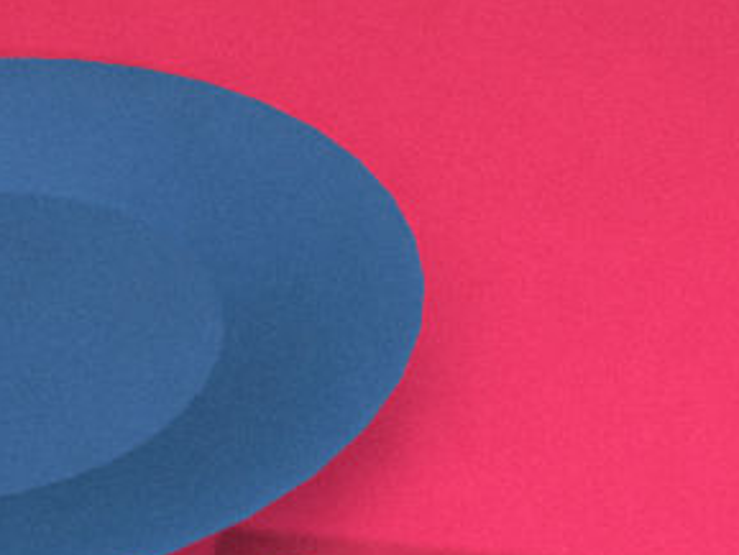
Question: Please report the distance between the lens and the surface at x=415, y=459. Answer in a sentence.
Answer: It's 17.8 in away.

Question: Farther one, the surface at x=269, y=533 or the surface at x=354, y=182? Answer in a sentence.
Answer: I'd go with the surface at x=354, y=182.

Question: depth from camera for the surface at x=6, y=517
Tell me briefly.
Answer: Around 16.6 in.

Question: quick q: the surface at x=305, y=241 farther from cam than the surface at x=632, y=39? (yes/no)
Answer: no

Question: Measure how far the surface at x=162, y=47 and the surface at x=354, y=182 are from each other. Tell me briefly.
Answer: Around 4.2 in.

